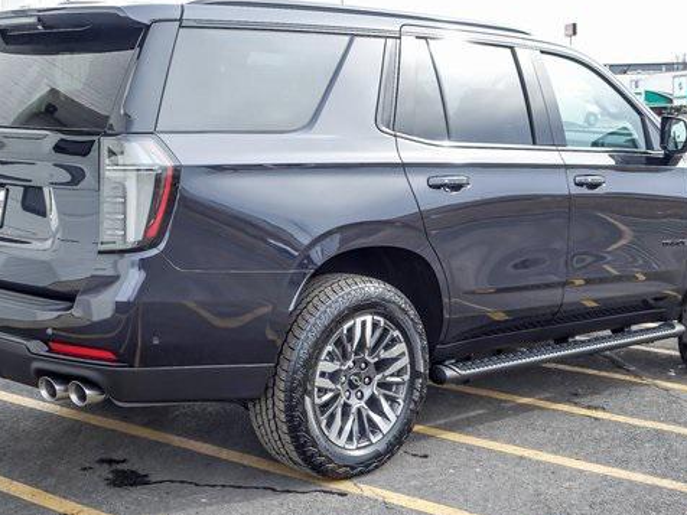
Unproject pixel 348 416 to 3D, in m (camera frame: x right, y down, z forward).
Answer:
(0.02, 0.65, 4.06)

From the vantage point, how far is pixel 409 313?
4184 millimetres

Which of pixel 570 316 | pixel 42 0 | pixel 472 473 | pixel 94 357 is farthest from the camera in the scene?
pixel 42 0

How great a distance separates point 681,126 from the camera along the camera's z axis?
5.48 metres

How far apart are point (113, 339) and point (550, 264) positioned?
229 cm

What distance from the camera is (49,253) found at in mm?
3564

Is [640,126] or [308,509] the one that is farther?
[640,126]

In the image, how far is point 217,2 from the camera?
12.4 ft

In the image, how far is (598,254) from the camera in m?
5.07

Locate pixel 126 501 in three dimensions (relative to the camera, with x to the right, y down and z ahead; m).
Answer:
(-0.84, 0.94, 3.84)

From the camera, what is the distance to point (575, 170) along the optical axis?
4.96m

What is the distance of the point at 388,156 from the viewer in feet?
13.6

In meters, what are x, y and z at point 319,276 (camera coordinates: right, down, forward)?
(-0.10, 0.08, 4.02)

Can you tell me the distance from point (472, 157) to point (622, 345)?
154 centimetres

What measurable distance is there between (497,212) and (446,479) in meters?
1.22

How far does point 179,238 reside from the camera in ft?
11.4

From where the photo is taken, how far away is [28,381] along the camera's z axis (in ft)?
12.0

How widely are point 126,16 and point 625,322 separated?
3.27 m

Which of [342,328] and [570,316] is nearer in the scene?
[342,328]

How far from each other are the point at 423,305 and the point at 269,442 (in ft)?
3.23

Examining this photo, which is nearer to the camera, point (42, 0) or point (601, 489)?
point (601, 489)

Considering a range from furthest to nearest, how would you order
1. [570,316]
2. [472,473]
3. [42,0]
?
[42,0] → [570,316] → [472,473]

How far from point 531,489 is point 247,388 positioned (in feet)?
4.12
